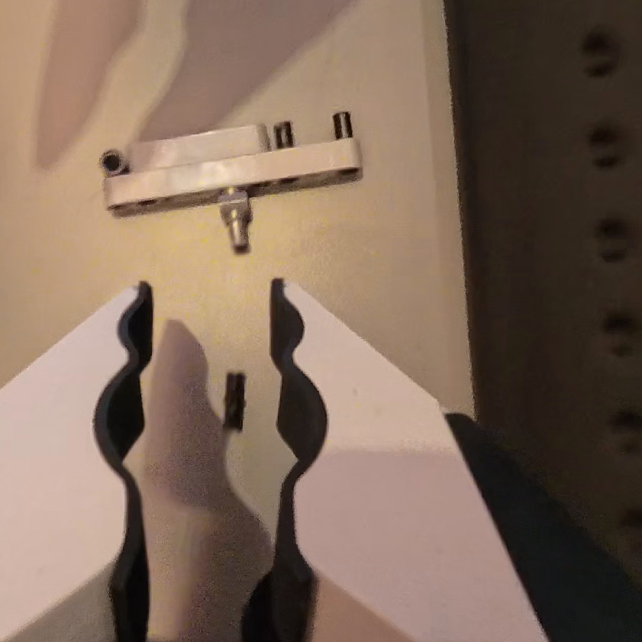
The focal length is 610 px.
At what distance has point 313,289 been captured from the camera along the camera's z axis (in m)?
0.173

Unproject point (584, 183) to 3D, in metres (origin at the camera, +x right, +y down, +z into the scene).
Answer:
(0.058, -0.031, 0.159)

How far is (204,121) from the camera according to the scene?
0.579ft

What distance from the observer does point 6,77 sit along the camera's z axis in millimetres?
175

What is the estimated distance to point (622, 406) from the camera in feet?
0.505

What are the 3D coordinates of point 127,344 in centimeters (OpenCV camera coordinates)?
(-3.6, 0.4, 10.6)

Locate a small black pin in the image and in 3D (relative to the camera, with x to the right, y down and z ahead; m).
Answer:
(233, 401), at (-0.026, 0.023, 0.165)

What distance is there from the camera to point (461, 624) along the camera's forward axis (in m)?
0.067

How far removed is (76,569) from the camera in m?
0.065

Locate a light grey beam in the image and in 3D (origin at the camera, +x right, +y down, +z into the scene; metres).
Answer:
[231,160], at (-0.026, -0.043, 0.168)

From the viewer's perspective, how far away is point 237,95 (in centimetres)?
17.8

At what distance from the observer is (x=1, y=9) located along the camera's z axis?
0.177 meters
